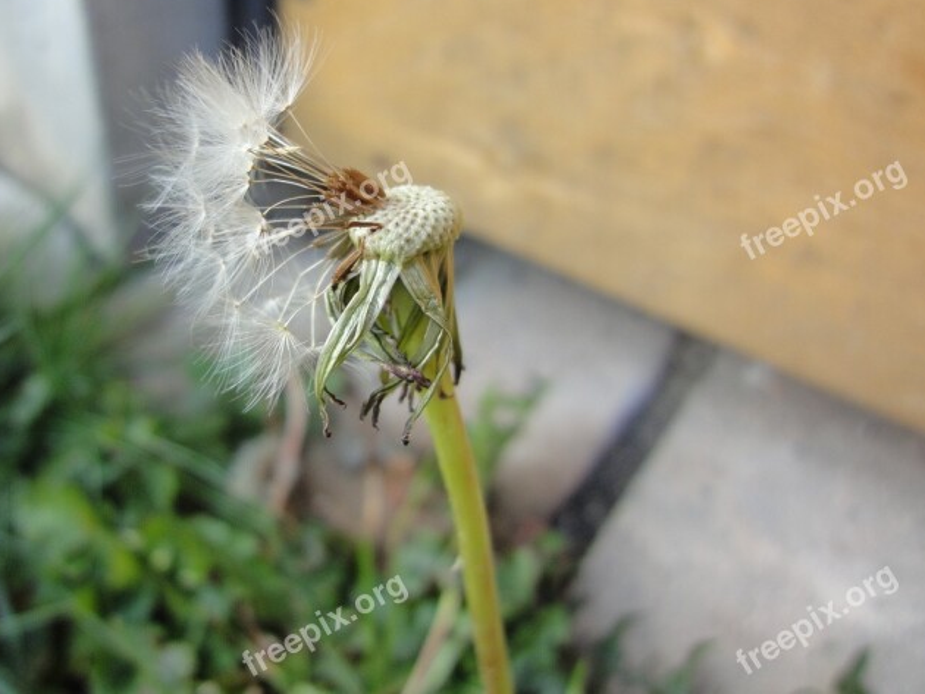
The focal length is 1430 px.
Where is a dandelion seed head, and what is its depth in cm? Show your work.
Location: (410, 223)
Edges: (353, 241), (460, 210)
Size in pixels = sqrt((460 - 353)^2 + (241 - 210)^2) = 111 px
Physical size: about 1.2 cm
Distance = focal length * physical size / size in pixels = 1430 * 1.2 / 111 = 15.5 cm
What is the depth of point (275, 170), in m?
0.169
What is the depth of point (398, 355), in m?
0.158
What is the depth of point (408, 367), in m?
0.156
